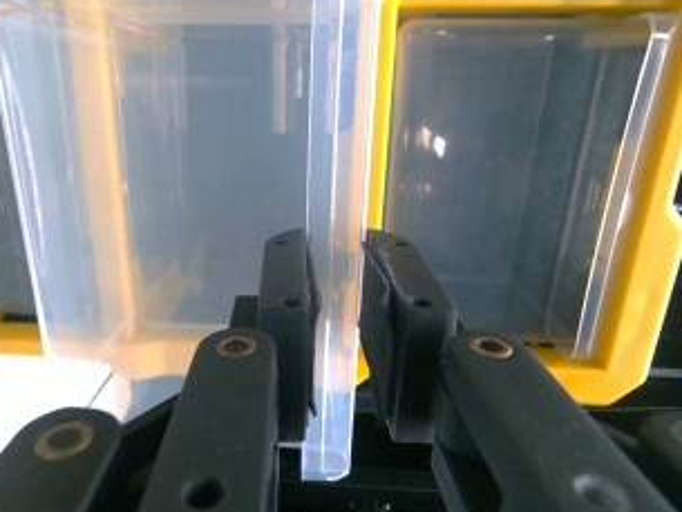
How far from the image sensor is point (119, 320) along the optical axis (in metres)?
0.181

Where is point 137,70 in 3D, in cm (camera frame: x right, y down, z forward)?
(-7.1, -6.5, 16.4)

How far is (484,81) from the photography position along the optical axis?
0.165 metres

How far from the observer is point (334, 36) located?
9.1 cm

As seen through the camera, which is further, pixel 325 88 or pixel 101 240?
pixel 101 240

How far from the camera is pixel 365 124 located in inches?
3.78

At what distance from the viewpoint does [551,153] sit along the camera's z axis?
0.568 ft

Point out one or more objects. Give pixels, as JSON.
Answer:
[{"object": "clear drawer", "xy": [159, 193]}]

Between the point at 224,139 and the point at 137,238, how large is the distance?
51 millimetres

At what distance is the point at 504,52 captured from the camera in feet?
0.531

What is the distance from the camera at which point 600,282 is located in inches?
6.72

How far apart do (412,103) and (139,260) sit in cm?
11.6

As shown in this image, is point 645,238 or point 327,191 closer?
point 327,191

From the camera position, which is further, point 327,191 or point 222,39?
point 222,39

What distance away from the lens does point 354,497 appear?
3.944 ft

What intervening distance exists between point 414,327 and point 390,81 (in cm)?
10.6

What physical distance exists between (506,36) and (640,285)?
90 mm

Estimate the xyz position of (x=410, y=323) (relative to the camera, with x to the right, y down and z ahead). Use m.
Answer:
(0.011, 0.011, 0.079)
